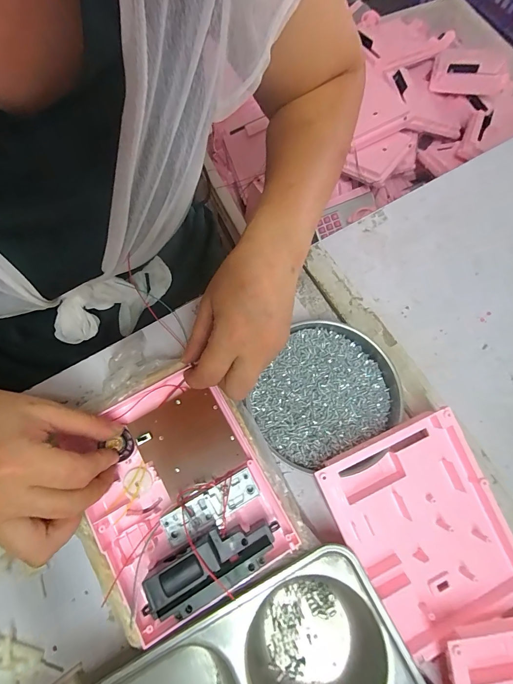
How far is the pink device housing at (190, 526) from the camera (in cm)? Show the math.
Edges: (114, 405), (222, 599)
Real span ≈ 17.1 cm
Apparent span = √((222 − 114)² + (599 − 405)²) = 222 px
Focal length ≈ 330 px
Depth = focal length × real span / apparent span = 330 × 17.1 / 222 = 25.4 cm
